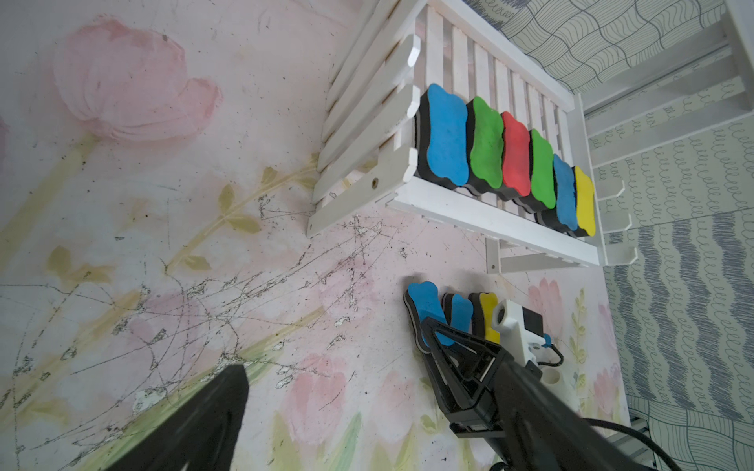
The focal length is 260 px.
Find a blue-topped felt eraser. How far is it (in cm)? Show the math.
Pixel: (443, 113)
Edge pixels: (441, 87), (443, 186)
Span in the image = √((443 - 441)² + (186 - 87)²) = 99 px
Actual span ≈ 7.2 cm
Distance from the camera = focal length · actual span / span in the image = 260 · 7.2 / 99 = 18.9 cm
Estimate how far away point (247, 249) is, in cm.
24.8
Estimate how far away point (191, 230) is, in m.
0.23
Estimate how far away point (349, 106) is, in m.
0.25
